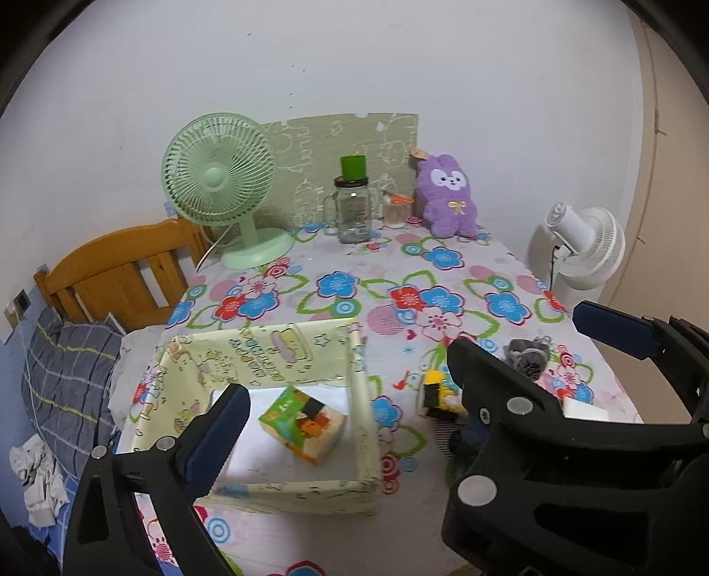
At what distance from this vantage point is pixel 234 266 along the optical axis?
0.540m

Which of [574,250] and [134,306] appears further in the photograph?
[134,306]

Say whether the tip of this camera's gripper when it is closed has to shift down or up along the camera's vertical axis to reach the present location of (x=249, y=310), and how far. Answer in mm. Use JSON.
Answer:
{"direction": "up", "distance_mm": 34}

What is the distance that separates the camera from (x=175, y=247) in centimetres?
61.5

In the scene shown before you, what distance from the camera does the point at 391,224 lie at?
643 mm

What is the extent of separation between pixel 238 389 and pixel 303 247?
51.6cm

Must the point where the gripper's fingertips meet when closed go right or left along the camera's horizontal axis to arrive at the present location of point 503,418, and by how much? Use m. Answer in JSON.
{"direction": "right", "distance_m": 0.036}

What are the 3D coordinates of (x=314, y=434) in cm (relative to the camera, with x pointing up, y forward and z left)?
(-11.2, 22.5, 3.8)

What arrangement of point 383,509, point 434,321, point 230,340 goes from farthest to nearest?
1. point 434,321
2. point 230,340
3. point 383,509

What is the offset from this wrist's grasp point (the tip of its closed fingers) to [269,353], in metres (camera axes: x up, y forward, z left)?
(-0.008, 0.127, 0.087)

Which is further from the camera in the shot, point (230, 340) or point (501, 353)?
point (501, 353)

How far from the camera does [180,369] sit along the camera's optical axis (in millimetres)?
233

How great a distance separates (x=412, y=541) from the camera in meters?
0.169

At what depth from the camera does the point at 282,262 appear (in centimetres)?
54.3

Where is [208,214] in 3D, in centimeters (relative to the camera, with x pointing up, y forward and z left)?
(17.1, 41.6, 26.7)

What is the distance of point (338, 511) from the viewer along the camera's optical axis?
178 millimetres

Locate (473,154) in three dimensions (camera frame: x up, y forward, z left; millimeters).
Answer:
(420, 604, -316)

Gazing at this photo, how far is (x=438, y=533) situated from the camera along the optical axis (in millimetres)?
172

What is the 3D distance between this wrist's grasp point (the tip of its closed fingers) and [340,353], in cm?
13.7

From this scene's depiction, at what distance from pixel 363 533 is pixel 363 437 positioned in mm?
111

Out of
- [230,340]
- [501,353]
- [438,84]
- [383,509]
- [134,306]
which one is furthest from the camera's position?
[134,306]

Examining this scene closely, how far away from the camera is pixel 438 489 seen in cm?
20.6

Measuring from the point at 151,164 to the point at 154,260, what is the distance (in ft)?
0.928

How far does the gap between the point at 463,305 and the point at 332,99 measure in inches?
21.03

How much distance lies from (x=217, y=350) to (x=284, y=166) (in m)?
0.513

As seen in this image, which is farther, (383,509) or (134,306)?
(134,306)

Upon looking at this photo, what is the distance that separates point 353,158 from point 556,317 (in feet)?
1.554
